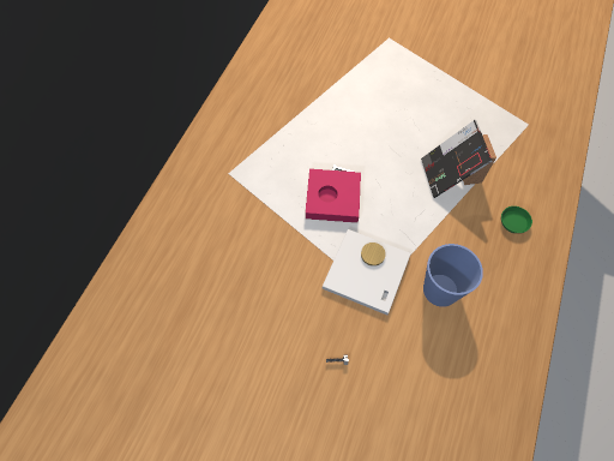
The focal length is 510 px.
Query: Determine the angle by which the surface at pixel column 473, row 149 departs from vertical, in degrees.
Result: 37
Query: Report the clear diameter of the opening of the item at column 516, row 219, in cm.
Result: 5
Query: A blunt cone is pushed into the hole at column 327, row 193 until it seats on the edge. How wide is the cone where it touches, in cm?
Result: 3
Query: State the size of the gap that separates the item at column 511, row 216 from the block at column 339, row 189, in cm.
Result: 24
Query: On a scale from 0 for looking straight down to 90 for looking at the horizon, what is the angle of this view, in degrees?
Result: 27
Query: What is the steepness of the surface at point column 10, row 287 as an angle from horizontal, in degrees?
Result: 90
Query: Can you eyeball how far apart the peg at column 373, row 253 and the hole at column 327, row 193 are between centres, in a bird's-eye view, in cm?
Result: 13
